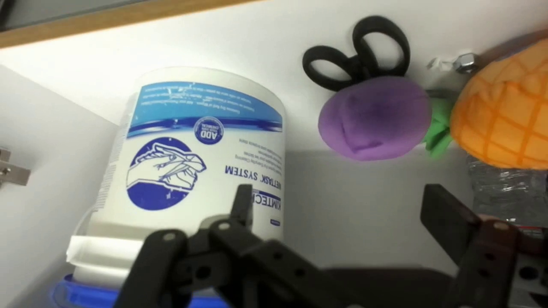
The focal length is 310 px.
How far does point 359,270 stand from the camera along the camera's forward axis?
9.5 cm

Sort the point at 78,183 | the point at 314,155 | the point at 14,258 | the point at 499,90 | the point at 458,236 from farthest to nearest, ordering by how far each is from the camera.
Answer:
the point at 314,155
the point at 78,183
the point at 14,258
the point at 499,90
the point at 458,236

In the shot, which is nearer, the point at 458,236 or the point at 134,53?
the point at 458,236

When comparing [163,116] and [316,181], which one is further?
[316,181]

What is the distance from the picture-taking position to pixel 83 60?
274 millimetres

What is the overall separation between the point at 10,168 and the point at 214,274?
0.284 metres

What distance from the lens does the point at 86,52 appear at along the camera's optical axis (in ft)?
0.858

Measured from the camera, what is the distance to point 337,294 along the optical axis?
0.075 meters

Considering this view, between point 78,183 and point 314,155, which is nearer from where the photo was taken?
point 78,183

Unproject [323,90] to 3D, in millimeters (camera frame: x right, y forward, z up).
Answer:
(44, 286, 59)

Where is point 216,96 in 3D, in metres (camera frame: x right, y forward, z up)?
(-0.049, 0.264, 0.049)

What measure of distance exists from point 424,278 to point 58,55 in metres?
0.317

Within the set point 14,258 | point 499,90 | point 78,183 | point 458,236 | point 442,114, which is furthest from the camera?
point 78,183

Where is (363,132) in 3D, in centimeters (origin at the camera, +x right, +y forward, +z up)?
(6.2, 21.9, 1.5)

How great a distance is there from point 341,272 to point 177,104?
20.7cm

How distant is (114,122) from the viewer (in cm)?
41.5

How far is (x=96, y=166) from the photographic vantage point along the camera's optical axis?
39.4 centimetres

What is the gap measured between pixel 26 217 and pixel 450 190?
1.471ft

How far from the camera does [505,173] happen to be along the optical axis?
0.934 feet

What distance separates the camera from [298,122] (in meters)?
0.360

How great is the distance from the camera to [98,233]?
0.770ft

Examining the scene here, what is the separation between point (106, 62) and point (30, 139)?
0.129 m

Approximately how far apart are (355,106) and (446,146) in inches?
3.63
